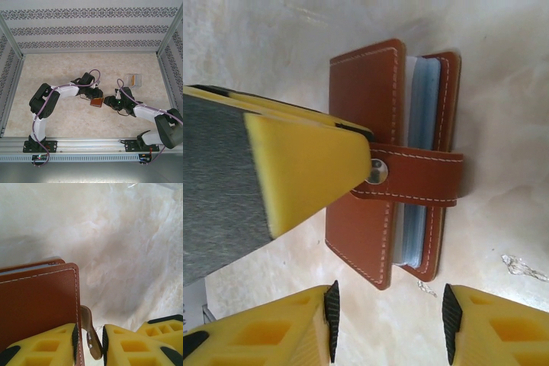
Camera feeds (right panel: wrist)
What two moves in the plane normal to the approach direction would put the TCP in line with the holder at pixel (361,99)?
0.5 inches to the left, 1.9 inches up
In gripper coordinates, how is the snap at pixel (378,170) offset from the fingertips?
0.2 inches to the left, 1.1 inches up, 1.4 inches forward
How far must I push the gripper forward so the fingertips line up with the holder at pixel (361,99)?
roughly 2.7 inches
